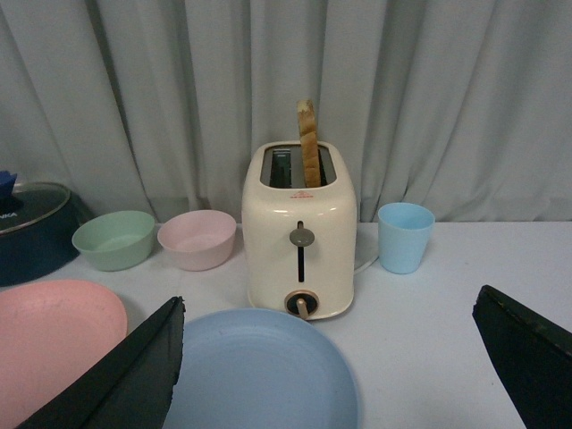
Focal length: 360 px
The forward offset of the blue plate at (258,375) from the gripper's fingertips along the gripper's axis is 0.159 metres.
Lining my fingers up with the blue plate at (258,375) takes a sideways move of 0.037 metres to the left.
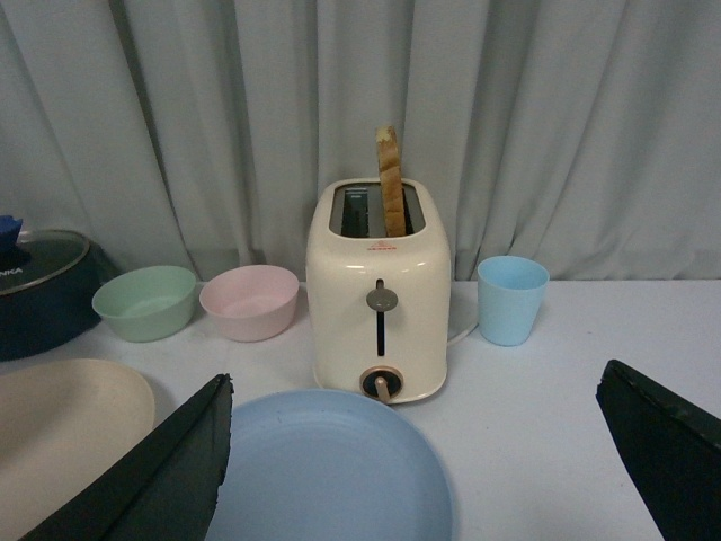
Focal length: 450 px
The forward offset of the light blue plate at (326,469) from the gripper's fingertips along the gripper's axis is 0.164 metres.
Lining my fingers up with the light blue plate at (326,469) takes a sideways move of 0.037 metres to the left.
